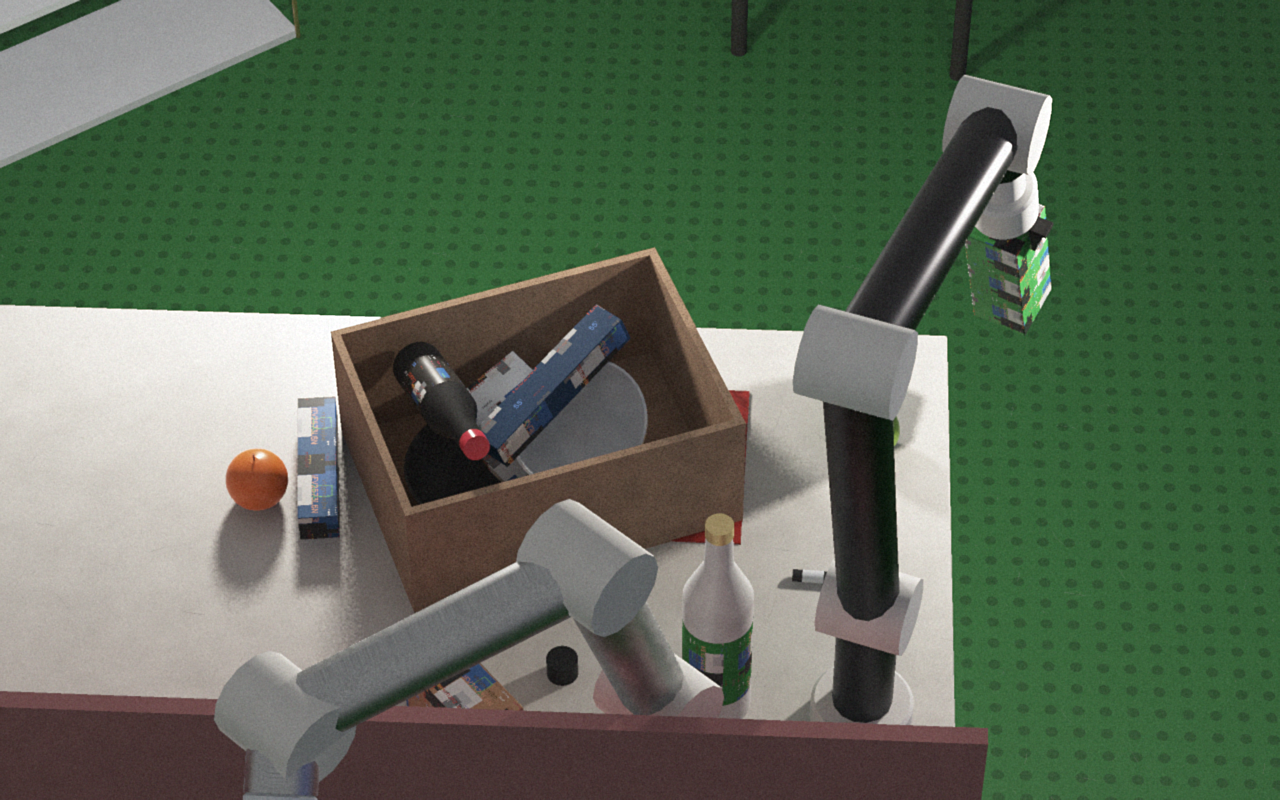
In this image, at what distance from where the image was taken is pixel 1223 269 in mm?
5101

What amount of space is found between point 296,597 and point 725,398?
1.771 ft

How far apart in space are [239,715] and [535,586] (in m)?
0.30

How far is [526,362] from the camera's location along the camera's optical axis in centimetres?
379.6

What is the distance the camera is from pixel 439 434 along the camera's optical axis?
358.2 cm

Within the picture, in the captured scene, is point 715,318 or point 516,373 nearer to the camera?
point 516,373

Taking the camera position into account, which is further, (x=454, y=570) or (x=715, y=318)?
(x=715, y=318)

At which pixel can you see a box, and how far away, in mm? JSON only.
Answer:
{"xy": [553, 384], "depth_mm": 3578}

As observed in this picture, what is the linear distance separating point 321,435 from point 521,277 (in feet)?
4.62

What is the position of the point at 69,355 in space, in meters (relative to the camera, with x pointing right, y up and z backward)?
(-0.698, 0.054, -3.866)

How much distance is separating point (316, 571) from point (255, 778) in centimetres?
68.8

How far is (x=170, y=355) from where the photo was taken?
152.19 inches

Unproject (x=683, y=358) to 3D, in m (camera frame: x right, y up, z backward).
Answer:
(0.051, 0.049, -3.710)

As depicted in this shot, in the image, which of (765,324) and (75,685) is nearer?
(75,685)

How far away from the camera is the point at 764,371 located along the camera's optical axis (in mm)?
3842

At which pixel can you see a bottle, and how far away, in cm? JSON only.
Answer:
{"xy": [440, 397], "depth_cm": 356.9}

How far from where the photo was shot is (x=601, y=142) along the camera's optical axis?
531.4 cm

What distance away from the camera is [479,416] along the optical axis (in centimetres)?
369.2

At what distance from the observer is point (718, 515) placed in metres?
3.29
